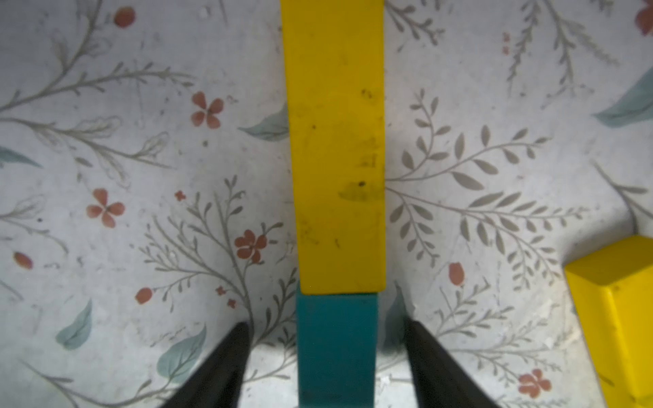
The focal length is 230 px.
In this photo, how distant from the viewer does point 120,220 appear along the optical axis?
0.288 feet

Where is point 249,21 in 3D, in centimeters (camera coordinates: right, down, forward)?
(-2.6, -5.7, 7.6)

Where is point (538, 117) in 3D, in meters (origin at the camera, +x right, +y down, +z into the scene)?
(0.076, -0.029, 0.081)

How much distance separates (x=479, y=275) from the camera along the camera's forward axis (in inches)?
3.57

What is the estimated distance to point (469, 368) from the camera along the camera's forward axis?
98 mm

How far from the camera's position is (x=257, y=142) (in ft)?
0.272

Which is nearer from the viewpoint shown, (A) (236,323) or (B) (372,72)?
(B) (372,72)

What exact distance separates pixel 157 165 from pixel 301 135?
0.057m

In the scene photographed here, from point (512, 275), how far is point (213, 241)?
119mm

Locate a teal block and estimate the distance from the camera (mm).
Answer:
(336, 350), 81 mm

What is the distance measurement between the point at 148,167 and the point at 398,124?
0.304ft

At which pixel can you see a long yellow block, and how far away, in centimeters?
(336, 141), 6.9 centimeters

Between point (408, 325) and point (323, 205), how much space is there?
61 mm

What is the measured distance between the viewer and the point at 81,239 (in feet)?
0.293

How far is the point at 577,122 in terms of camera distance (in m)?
0.081

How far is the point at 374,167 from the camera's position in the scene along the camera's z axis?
0.230ft

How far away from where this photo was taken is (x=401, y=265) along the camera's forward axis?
90 mm
